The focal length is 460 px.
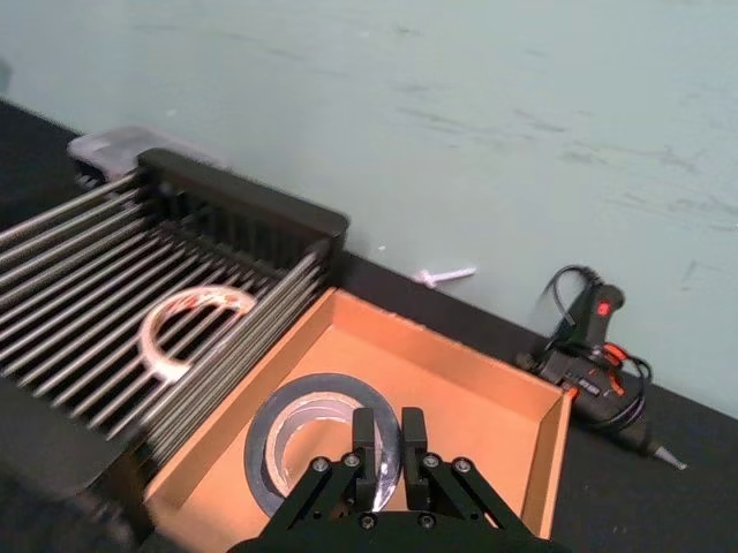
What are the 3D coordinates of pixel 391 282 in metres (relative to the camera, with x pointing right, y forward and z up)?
(0.020, 0.462, 0.000)

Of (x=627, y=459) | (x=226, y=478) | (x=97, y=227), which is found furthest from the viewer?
(x=97, y=227)

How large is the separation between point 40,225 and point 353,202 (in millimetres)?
268

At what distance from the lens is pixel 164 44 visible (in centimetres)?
48.5

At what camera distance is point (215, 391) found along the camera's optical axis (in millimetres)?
281

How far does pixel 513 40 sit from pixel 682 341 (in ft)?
0.915

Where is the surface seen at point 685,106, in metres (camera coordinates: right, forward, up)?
(0.207, 0.296, 0.117)

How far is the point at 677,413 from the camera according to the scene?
0.376m

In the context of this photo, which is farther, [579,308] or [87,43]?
[87,43]

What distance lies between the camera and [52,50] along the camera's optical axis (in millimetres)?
580

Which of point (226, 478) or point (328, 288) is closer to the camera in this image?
point (226, 478)

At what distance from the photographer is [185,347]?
1.161ft

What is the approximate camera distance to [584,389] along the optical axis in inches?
13.29

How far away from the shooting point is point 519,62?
32.9 cm

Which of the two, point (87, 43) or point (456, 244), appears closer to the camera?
point (456, 244)

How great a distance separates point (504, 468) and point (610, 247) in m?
0.195

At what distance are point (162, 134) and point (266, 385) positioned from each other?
0.381m

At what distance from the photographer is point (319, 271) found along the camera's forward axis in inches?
14.45

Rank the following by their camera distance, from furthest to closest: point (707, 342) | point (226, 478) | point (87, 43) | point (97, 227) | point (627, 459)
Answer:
point (87, 43) → point (97, 227) → point (707, 342) → point (627, 459) → point (226, 478)

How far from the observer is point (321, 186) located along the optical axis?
47.8cm

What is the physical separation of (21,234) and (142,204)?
0.361ft

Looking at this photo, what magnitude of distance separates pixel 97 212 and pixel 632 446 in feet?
1.538

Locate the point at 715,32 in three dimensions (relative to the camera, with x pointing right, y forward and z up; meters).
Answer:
(0.207, 0.272, 0.151)
